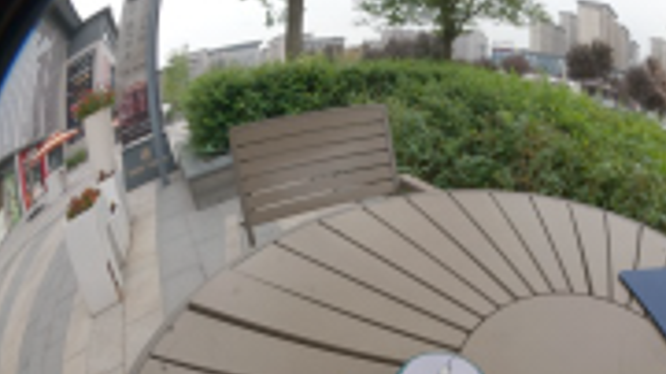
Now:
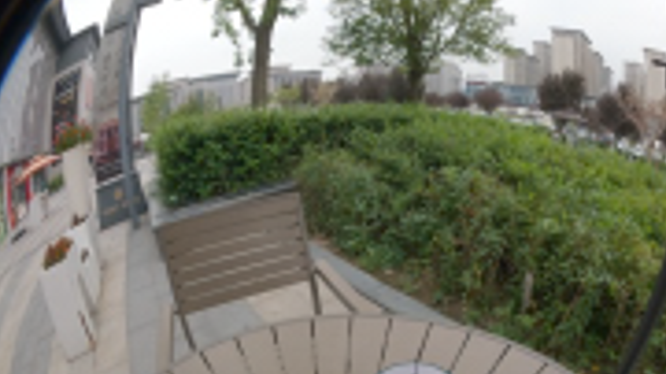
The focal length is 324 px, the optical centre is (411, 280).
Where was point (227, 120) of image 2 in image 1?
[267, 70]
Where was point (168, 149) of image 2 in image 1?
[205, 98]
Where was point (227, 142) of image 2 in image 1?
[267, 91]
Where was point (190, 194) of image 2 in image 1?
[227, 143]
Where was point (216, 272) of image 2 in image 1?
[293, 179]
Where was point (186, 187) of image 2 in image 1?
[224, 135]
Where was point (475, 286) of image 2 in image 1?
hidden
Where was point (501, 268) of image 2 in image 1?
hidden
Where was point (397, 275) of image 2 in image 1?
hidden
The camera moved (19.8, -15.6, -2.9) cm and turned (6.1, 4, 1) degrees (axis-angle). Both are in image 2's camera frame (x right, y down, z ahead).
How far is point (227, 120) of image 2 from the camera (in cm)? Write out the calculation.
Same point in image 1: (267, 70)
Lens distortion: too large to triangulate
Depth by eye: about 242.1 cm
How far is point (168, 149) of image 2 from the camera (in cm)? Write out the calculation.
Same point in image 1: (205, 98)
Lens distortion: too large to triangulate
Depth by eye: about 210.0 cm
